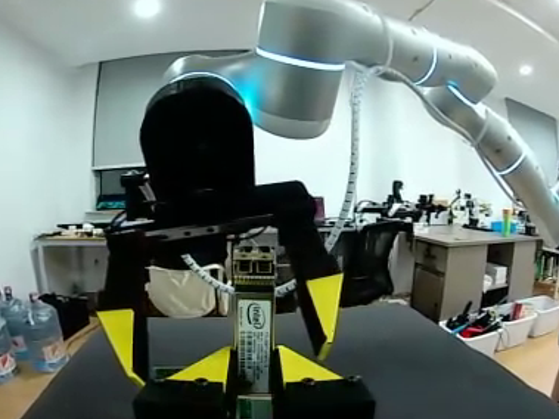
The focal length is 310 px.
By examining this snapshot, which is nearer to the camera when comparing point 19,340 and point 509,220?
point 19,340

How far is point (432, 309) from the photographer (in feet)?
5.883

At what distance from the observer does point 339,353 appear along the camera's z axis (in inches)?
18.35

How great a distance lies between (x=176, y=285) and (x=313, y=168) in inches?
75.17

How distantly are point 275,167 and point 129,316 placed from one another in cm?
294.8

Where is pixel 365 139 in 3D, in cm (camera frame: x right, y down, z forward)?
(88.9, -72.9, 308.2)

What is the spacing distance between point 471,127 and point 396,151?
275.4cm

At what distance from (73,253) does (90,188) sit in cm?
74.9

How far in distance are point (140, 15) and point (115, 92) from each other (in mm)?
1135

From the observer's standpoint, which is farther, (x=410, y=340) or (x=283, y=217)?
(x=410, y=340)

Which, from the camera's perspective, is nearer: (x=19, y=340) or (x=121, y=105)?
(x=19, y=340)

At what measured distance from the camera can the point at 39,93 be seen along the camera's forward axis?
207.9 centimetres

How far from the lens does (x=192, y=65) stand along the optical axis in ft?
1.033

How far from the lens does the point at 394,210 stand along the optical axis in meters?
2.100

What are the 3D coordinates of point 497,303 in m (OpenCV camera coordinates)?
(1.670, 0.659, 1.844)

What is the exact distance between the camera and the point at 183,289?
1576mm

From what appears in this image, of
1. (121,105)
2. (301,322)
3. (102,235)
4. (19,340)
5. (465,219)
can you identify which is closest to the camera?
(301,322)

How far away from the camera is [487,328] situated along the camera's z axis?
1.534 metres

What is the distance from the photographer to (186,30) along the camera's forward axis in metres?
2.446

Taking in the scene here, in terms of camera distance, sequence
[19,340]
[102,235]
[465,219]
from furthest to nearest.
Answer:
1. [465,219]
2. [102,235]
3. [19,340]

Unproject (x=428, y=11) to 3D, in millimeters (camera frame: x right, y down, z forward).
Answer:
(1275, -1674, 1994)

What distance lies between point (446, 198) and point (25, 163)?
414.1cm

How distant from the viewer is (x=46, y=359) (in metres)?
1.288
